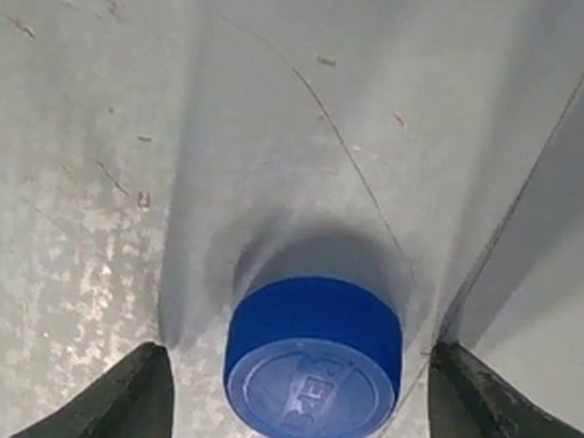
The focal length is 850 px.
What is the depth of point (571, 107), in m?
0.12
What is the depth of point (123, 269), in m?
0.14
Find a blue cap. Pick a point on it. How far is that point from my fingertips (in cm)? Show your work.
Where the fingertips would meet: at (296, 356), depth: about 14.9 cm
Blue cap: at (314, 360), depth: about 13.4 cm
Forward = object depth - fingertip depth = 13.4 - 14.9 = -1.5 cm
Right of the fingertips: about 0.3 cm
Down from the fingertips: about -0.1 cm
Distance = sqrt(forward^2 + right^2 + down^2) = sqrt((-1.5)^2 + 0.3^2 + (-0.1)^2) = 1.5 cm
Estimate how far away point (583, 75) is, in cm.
11.3
